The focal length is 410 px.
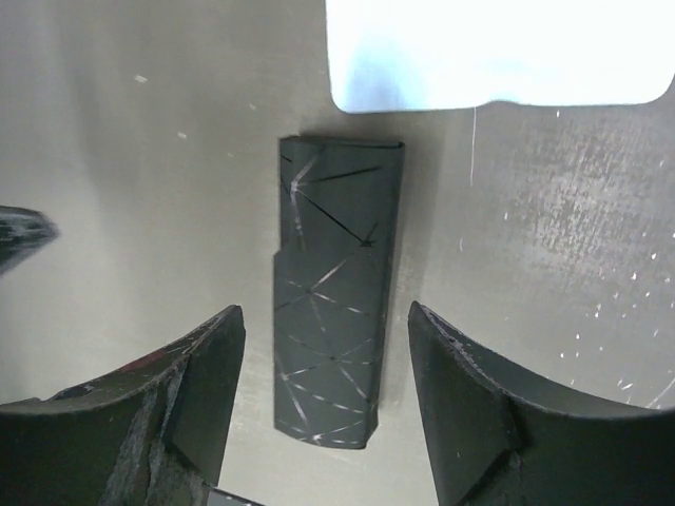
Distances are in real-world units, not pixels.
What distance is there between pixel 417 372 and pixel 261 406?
168 mm

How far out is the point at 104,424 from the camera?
5.7 centimetres

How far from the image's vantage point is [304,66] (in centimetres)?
19.1

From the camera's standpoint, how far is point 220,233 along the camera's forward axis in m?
0.234

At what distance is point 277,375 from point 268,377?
4.4cm

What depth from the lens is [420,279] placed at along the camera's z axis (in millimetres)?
214

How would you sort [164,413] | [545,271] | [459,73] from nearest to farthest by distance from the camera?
[164,413]
[459,73]
[545,271]

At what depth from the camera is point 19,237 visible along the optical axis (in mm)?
177

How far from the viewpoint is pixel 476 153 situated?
0.611ft

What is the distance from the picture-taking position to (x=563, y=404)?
6.9cm

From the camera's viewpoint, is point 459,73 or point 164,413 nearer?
point 164,413

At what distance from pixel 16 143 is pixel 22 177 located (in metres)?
0.021

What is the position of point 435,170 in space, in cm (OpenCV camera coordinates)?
(4.6, -4.0, 19.3)

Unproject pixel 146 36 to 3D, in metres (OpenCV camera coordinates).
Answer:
(-0.096, -0.110, 0.204)

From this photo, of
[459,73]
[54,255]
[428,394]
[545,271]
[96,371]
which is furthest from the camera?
[96,371]

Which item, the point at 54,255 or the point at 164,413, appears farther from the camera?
the point at 54,255

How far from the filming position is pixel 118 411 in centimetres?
6.2

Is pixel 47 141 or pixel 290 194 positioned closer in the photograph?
pixel 290 194

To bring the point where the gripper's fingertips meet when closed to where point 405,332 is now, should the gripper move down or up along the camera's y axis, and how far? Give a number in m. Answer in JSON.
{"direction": "down", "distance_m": 0.022}

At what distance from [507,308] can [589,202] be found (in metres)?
0.062

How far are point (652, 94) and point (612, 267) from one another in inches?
2.93

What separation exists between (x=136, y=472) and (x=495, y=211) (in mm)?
175

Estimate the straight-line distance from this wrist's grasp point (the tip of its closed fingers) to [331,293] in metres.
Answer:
0.044

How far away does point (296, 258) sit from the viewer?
194 mm

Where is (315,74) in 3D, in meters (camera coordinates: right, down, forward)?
(-0.010, -0.085, 0.191)

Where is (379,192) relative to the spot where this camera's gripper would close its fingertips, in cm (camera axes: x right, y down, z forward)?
(2.1, -4.7, 2.7)

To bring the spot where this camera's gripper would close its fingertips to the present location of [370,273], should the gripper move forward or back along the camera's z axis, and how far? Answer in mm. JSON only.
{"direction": "forward", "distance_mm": 39}
